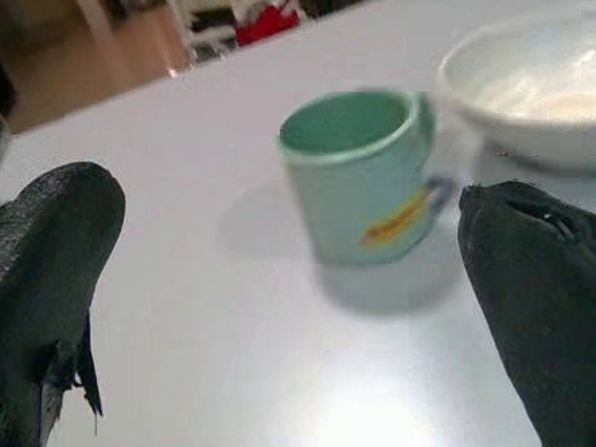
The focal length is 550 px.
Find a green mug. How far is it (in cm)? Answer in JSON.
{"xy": [365, 171], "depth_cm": 29.4}
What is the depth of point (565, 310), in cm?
7.1
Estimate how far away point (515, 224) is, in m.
0.084
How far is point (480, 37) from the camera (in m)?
0.389
